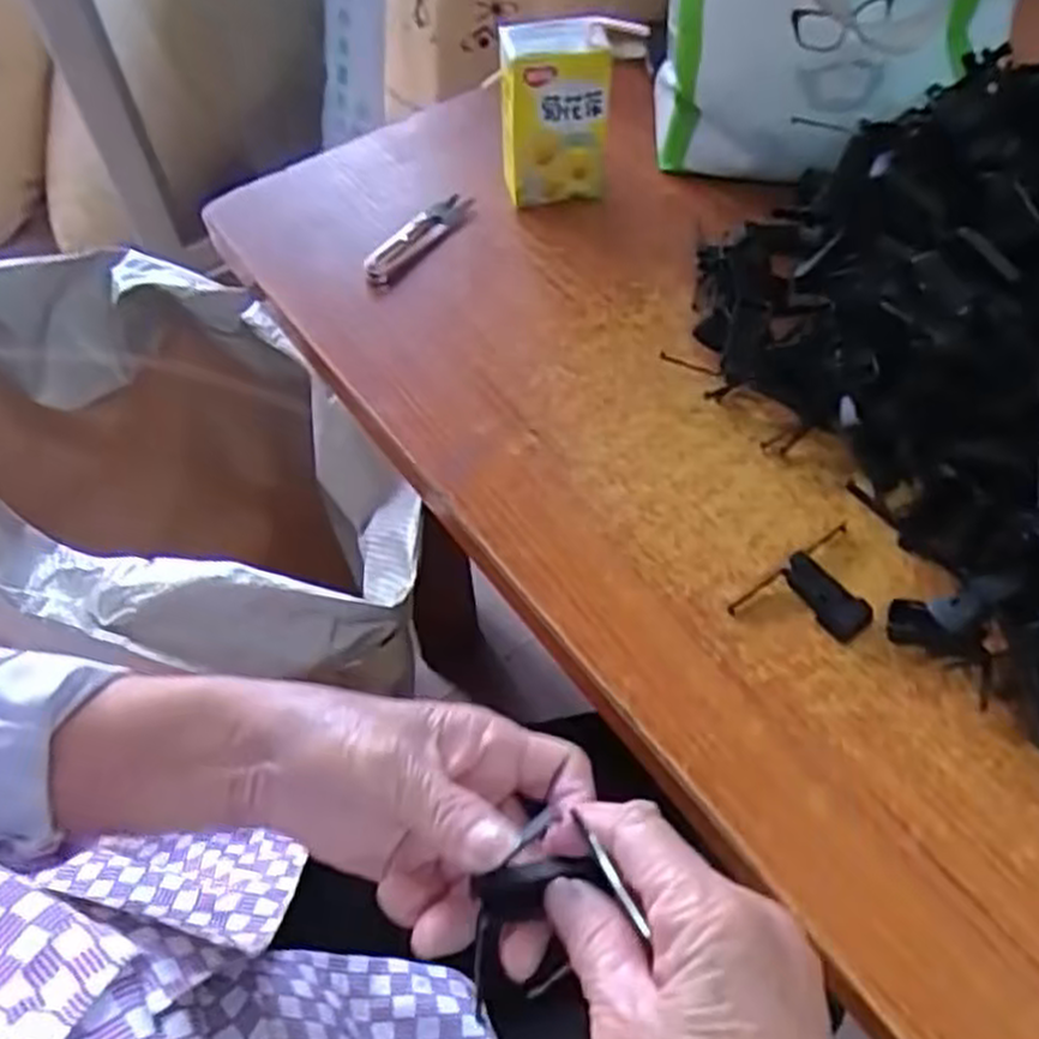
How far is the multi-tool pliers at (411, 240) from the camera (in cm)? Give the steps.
Edges: (366, 280), (469, 198)
Actual size parallel to the image plane ≈ 9.0 cm
Size in pixels = √((469 − 366)² + (280 − 198)²) = 132 px
Focal length ≈ 910 px
Depth = focal length × actual size / size in pixels = 910 × 9.0 / 132 = 62.0 cm
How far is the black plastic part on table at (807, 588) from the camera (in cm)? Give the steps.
Edges: (731, 615), (846, 524)
Actual size parallel to the image plane ≈ 7.4 cm
Size in pixels = √((846 − 731)² + (615 − 524)²) = 147 px
Depth = focal length × actual size / size in pixels = 910 × 7.4 / 147 = 45.8 cm
